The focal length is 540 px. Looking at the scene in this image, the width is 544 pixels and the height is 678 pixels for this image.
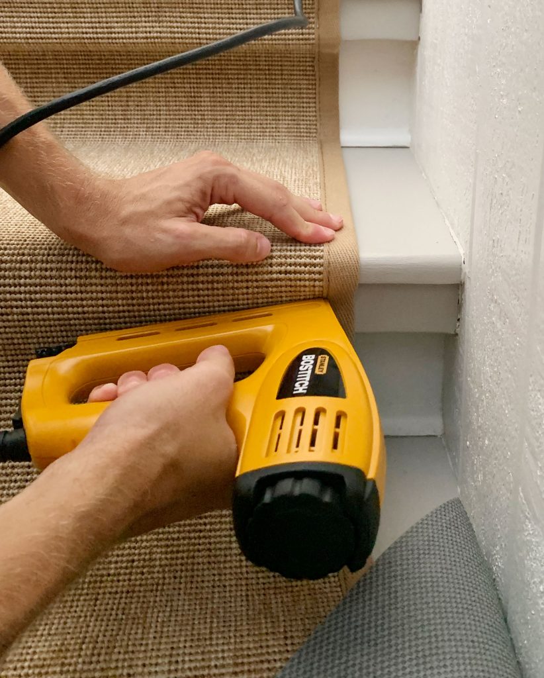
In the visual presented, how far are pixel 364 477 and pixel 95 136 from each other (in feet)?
2.65

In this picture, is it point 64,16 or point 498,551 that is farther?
point 64,16

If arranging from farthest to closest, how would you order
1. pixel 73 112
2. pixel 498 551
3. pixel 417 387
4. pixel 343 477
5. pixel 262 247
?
pixel 73 112 > pixel 417 387 > pixel 262 247 > pixel 498 551 > pixel 343 477

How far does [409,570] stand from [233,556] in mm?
179

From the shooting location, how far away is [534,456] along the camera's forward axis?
0.40 m

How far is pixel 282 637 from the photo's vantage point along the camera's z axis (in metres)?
0.49

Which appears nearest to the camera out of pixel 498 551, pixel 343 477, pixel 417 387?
pixel 343 477

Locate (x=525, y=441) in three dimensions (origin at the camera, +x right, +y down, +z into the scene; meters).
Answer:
(0.20, 0.08, 0.42)

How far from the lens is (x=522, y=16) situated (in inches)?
16.1

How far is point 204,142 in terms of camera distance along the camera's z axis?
95cm

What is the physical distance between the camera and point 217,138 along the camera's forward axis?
956 mm

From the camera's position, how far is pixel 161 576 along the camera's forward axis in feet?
1.79

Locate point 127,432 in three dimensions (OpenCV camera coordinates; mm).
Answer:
(-119, 76, 446)

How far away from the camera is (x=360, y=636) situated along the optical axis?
1.49ft

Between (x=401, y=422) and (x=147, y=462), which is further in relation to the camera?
(x=401, y=422)

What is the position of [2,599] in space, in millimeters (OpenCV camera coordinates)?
(-175, 169, 354)

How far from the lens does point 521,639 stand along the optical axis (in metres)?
0.45

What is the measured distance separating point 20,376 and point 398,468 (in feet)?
1.64

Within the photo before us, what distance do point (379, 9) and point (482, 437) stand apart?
2.45ft

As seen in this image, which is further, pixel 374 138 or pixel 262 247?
pixel 374 138

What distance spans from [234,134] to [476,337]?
23.6 inches

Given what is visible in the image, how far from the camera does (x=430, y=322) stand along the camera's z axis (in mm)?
657

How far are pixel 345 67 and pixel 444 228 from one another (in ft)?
1.60
